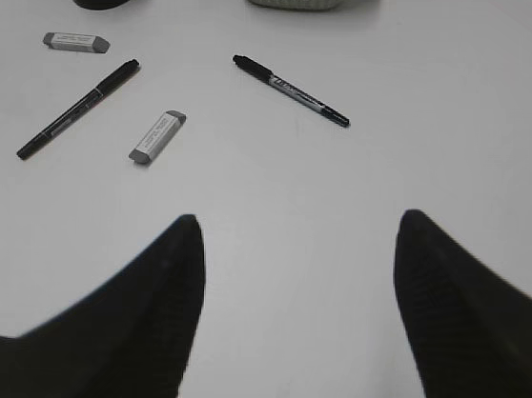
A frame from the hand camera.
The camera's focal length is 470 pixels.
Prompt: If the camera were level and pointing due south, would the eraser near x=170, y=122 be toward the west or east?
[1] west
[2] east
Response: [2] east

Prompt: Pushing the eraser rightward: does that bring it nearer the image centre?
[1] yes
[2] no
Response: [1] yes

